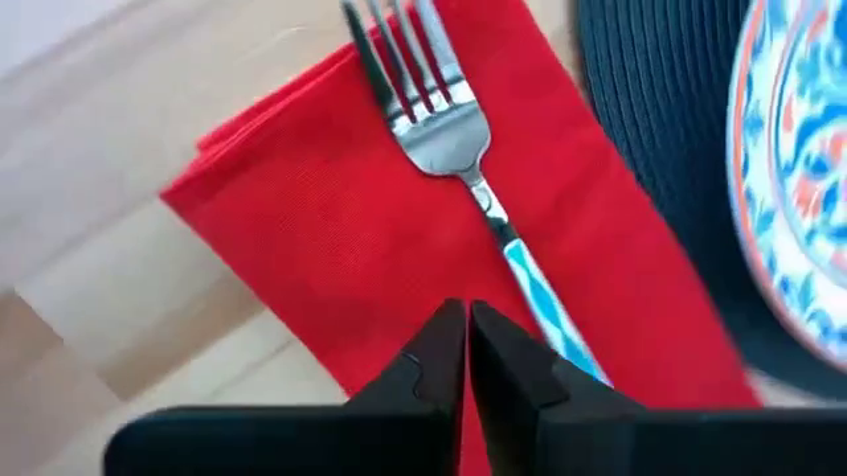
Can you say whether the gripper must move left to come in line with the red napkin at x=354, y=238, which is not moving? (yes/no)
Yes.
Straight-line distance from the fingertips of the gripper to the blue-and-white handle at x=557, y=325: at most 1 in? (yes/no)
No.
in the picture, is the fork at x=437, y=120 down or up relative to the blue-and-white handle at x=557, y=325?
Up.
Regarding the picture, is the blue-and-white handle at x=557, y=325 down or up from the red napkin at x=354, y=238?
Down.
